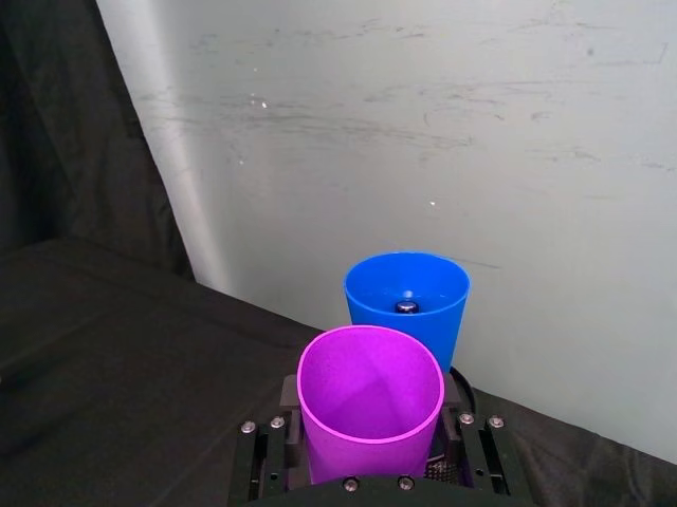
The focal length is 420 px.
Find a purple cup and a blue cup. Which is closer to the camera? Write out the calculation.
Purple cup: at (370, 385), depth ≈ 16.0 cm
Blue cup: at (388, 284), depth ≈ 24.6 cm
Comparison: 16.0 < 24.6
Answer: purple cup
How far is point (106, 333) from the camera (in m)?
0.49
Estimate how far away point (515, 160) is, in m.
0.56
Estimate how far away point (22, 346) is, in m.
0.48
